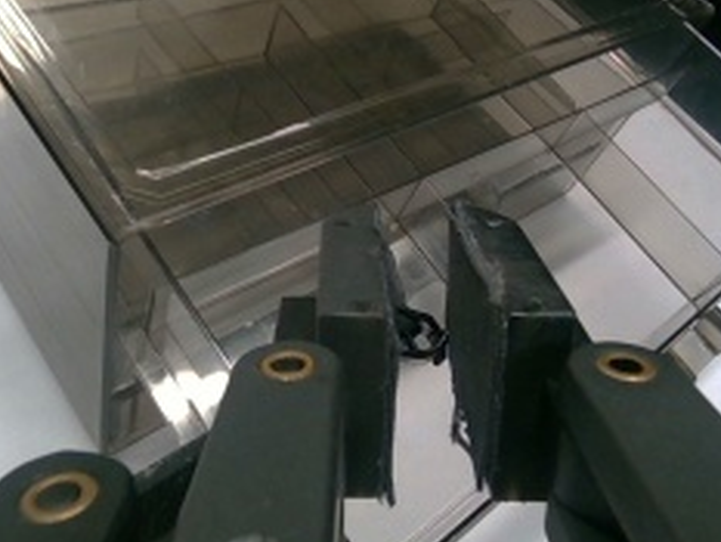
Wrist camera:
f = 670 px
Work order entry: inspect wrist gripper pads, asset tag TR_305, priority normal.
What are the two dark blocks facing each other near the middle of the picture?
The gripper's jaws
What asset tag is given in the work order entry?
The asset tag is TR_305.
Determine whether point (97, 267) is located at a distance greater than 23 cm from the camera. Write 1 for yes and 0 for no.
0
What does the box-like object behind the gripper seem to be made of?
It seems to be made of clear, slightly tinted plastic.
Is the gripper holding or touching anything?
It doesn't clearly seem to be holding anything, though a small black looped object is visible in the gap between its jaws.
